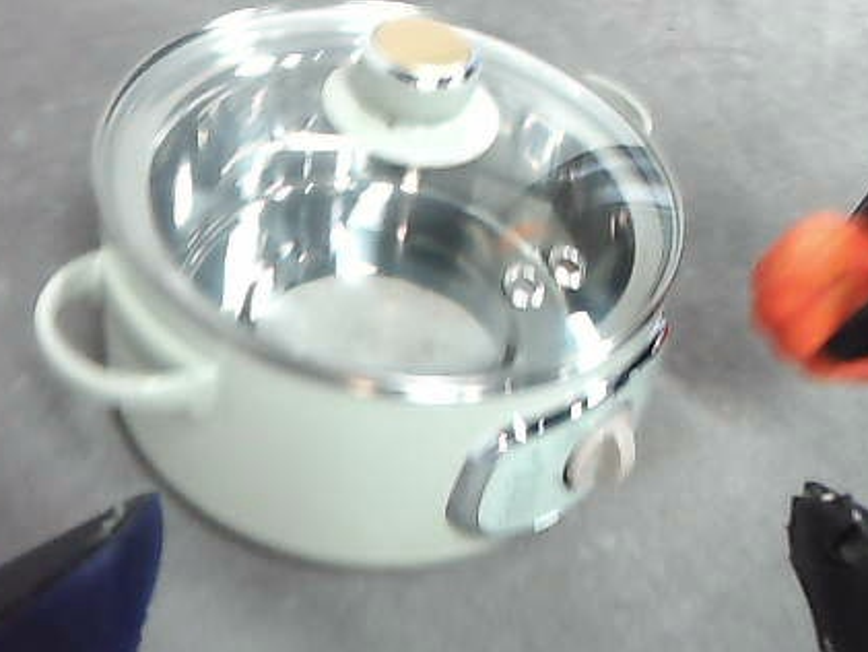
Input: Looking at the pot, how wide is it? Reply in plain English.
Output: Probably around 224mm.
